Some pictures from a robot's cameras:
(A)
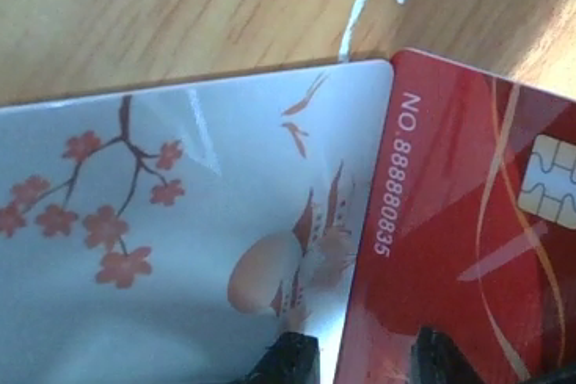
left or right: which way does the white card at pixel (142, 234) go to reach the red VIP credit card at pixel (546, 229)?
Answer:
right
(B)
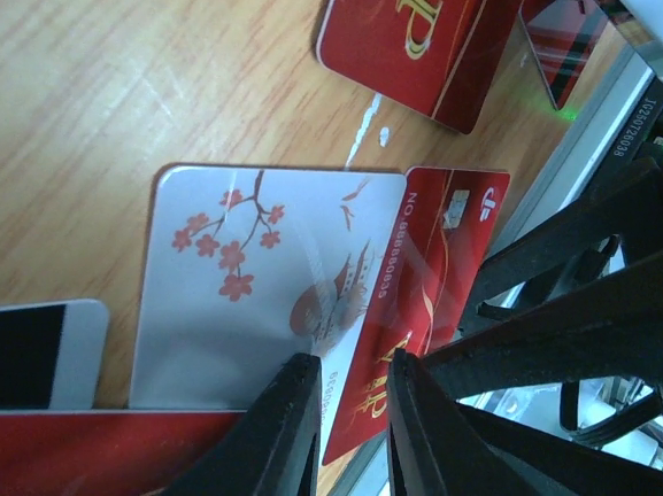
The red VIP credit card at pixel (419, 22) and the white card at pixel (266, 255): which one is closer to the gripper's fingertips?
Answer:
white card
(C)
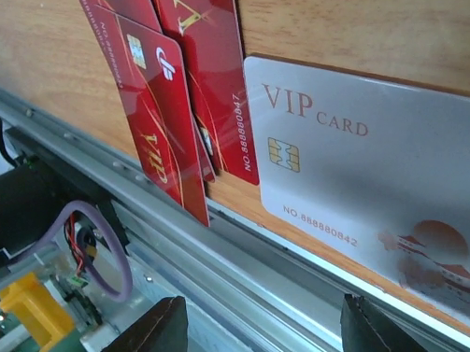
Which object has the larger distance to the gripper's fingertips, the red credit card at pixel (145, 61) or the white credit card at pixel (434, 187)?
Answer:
red credit card
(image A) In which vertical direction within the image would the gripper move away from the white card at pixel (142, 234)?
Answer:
down
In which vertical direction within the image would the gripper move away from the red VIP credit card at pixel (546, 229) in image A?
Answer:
down
